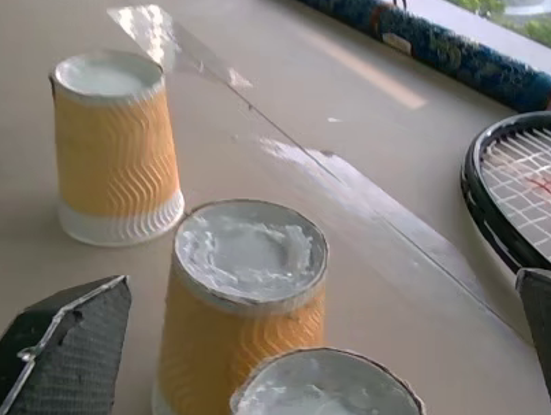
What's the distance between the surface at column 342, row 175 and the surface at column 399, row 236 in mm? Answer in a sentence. It comes to 66 millimetres.
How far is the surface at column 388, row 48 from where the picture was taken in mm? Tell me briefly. About 553 millimetres.
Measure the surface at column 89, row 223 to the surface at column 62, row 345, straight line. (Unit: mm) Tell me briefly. Roughly 229 millimetres.
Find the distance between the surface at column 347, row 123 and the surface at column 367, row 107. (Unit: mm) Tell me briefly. Best guess: 37 millimetres.
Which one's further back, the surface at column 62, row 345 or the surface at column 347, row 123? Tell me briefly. Probably the surface at column 347, row 123.
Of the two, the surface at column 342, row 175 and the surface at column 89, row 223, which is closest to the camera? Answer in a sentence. Pretty sure it's the surface at column 89, row 223.
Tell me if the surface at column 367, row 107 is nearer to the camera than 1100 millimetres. yep
